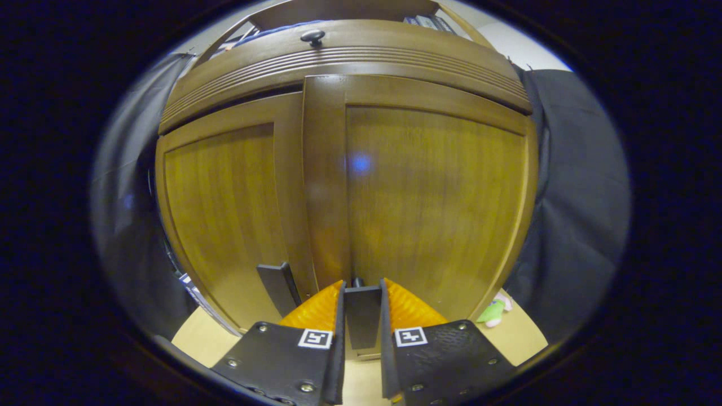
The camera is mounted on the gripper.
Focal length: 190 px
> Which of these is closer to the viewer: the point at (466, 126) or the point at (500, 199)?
The point at (466, 126)
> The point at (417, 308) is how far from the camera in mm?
94 millimetres
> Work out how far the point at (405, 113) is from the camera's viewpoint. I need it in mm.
125 millimetres
